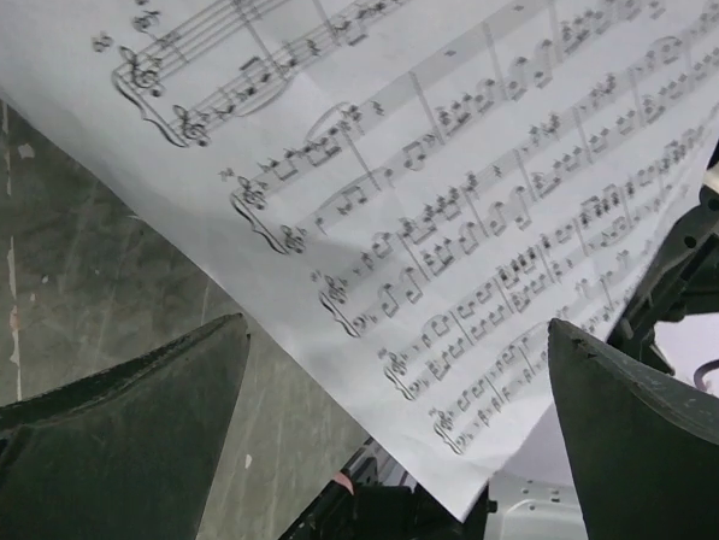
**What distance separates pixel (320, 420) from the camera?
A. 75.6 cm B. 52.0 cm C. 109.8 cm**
B

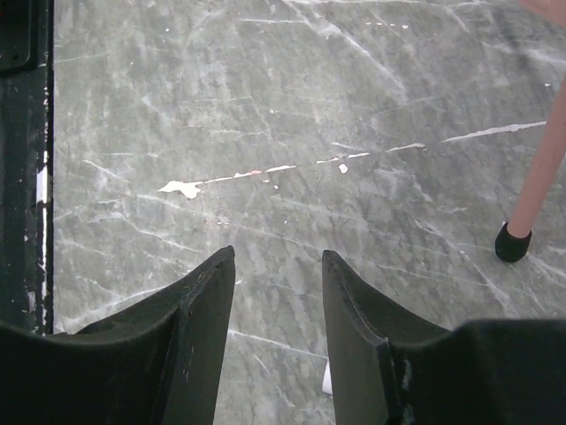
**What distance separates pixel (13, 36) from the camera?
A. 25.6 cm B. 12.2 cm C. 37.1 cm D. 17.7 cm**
C

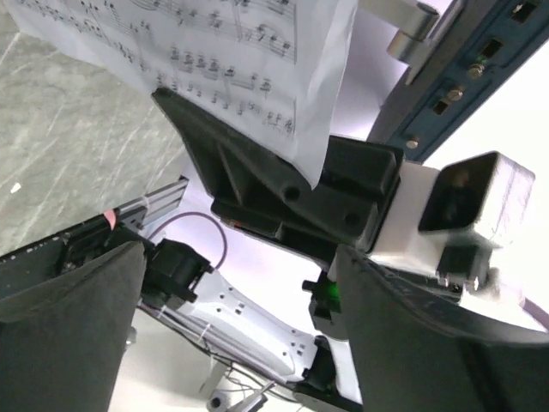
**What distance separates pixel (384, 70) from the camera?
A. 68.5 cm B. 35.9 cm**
A

